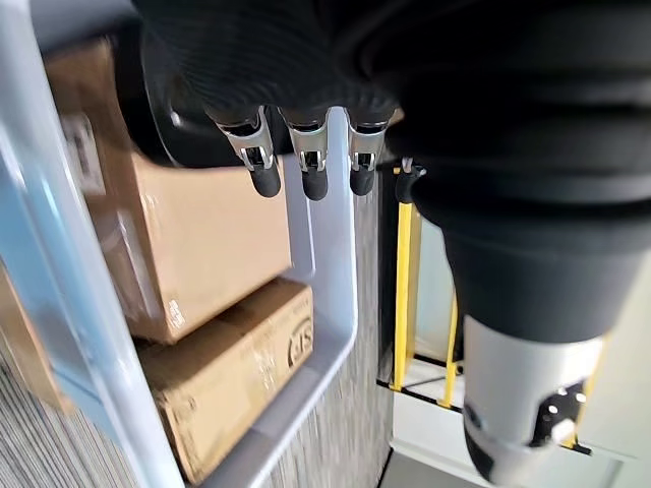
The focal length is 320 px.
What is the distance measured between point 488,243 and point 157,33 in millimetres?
85

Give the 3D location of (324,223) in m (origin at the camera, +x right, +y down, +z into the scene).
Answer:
(-0.012, -0.061, 0.496)

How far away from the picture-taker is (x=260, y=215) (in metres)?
0.41

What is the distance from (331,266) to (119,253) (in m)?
0.30

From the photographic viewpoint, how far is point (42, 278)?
0.649 feet

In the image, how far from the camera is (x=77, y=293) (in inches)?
6.76

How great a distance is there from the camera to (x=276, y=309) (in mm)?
436

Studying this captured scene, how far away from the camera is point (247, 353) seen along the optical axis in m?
0.39

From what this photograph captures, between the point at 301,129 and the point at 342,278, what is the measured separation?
40.1 cm

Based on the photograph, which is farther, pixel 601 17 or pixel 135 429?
pixel 135 429

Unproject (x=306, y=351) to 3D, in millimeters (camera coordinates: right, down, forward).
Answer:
(-42, 144, 515)

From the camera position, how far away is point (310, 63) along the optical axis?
7.0 centimetres

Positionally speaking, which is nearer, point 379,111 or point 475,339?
point 475,339

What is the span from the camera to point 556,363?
0.06m

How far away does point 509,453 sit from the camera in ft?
0.24

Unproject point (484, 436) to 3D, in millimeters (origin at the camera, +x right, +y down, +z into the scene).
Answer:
(36, 41, 76)

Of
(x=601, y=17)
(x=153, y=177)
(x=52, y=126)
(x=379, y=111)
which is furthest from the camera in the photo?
(x=153, y=177)

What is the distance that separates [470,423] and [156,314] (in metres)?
0.30

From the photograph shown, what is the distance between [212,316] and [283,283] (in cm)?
14.1

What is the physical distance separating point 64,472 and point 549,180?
2.563 feet

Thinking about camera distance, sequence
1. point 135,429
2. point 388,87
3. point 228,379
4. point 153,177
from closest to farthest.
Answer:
1. point 388,87
2. point 135,429
3. point 153,177
4. point 228,379

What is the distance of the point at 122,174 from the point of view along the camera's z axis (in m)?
0.26

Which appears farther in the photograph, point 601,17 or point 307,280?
point 307,280
